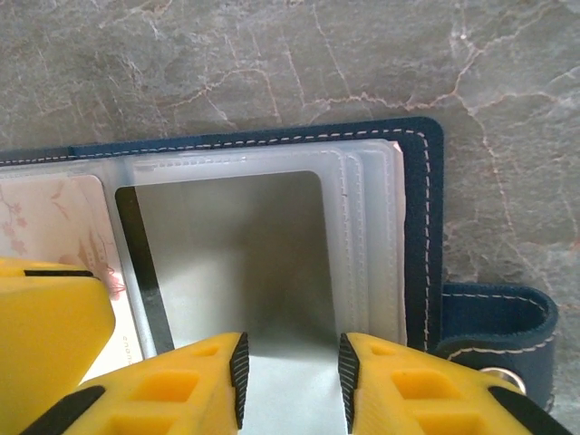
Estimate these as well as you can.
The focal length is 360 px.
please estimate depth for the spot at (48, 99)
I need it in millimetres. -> 107 mm, roughly.
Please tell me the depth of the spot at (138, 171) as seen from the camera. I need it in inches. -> About 3.6 in from the camera.
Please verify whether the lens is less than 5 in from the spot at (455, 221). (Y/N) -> Y
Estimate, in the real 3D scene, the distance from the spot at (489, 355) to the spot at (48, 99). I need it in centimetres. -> Looks like 13.5 cm.
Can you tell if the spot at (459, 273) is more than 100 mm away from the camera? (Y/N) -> N
